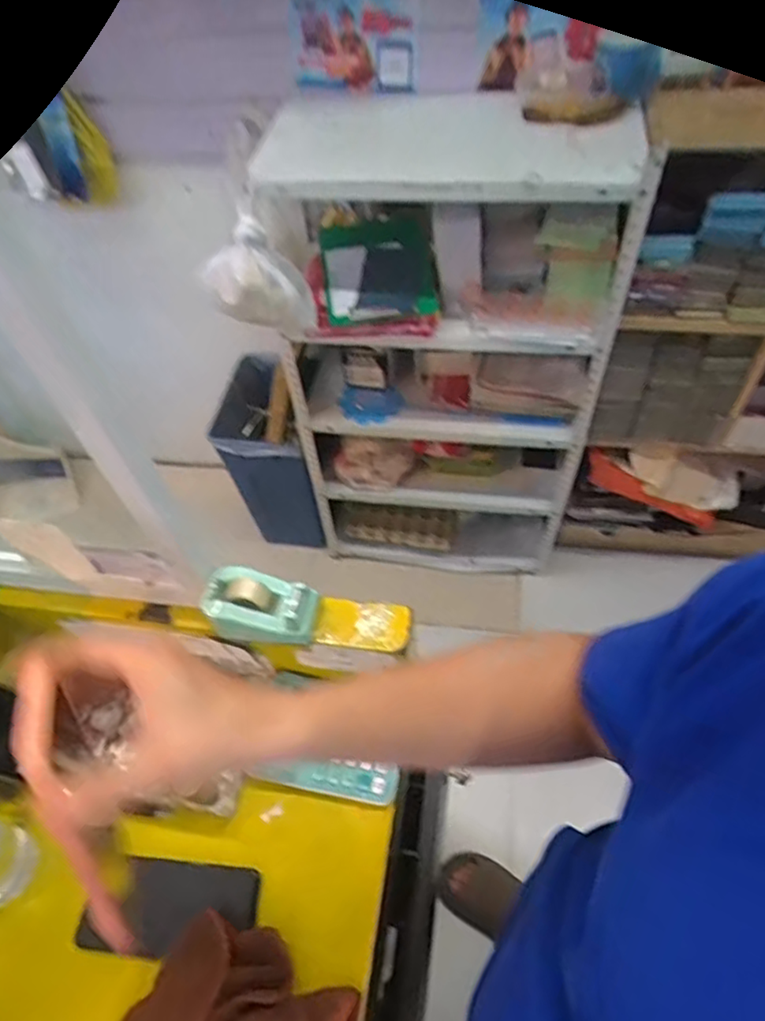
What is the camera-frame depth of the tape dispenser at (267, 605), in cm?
58.7
